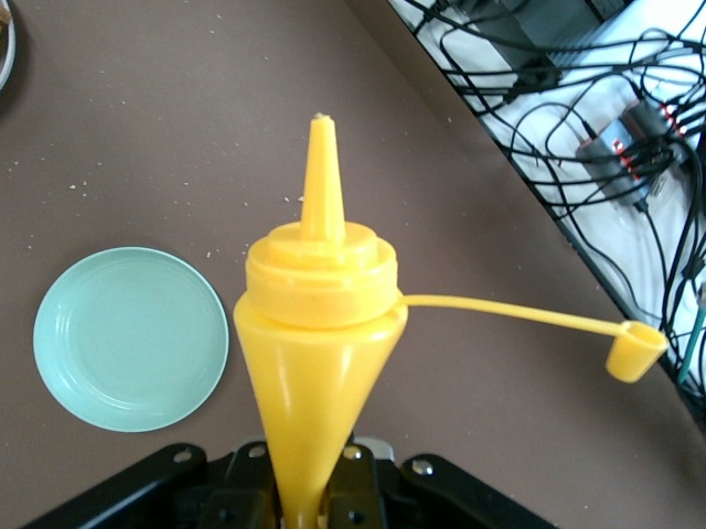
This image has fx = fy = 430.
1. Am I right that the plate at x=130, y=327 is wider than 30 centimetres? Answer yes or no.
no
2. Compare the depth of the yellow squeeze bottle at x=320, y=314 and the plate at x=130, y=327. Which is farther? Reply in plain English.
Comparing the plate at x=130, y=327 and the yellow squeeze bottle at x=320, y=314, the more distant object is the plate.
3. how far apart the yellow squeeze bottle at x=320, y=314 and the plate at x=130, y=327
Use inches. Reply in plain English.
Measured in 3D, the distance from the yellow squeeze bottle at x=320, y=314 to the plate at x=130, y=327 is 17.4 inches.
